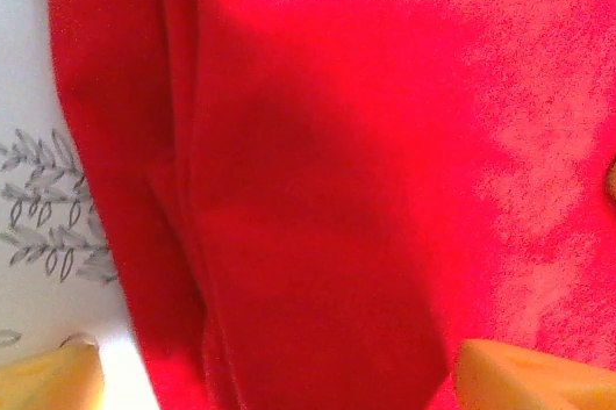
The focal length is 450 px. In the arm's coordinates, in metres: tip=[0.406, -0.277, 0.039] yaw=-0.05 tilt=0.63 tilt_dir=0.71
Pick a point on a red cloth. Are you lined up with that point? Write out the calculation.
Red cloth: pixel (350, 127)
Spot straight below the gripper: (278, 362)
Offset right in the picture ≈ 0.017 m
Offset up in the picture ≈ 0.049 m
Picture right, in the arm's axes = (cos(yaw), sin(yaw)) = (cos(-0.05), sin(-0.05)) = (0.999, -0.050)
Picture up, in the arm's axes = (-sin(yaw), cos(yaw)) = (0.050, 0.999)
Move = offset right * picture right + offset up * picture up = 0.017 * (0.999, -0.050) + 0.049 * (0.050, 0.999) = (0.019, 0.048) m
Goal = tip + move = (0.406, -0.277) + (0.019, 0.048) = (0.425, -0.229) m
Length of the move = sqrt(0.019^2 + 0.048^2) = 0.052 m
Lined up (within 0.02 m)? 0.052 >= 0.02, so no
